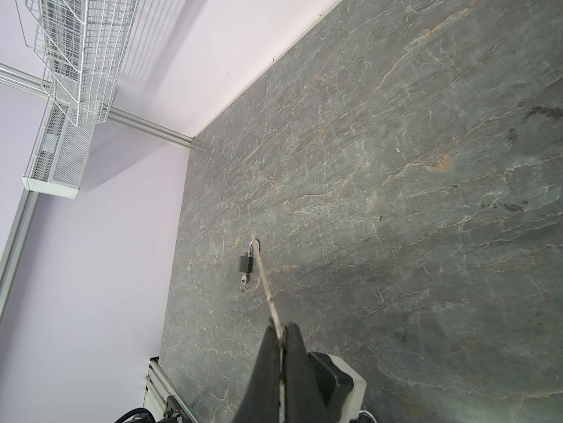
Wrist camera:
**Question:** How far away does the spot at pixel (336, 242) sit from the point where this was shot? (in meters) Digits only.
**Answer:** 0.314

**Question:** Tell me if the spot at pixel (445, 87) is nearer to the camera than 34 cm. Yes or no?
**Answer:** Yes.

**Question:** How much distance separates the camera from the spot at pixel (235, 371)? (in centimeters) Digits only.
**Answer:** 43.4

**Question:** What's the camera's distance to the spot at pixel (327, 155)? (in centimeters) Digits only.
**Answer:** 34.9

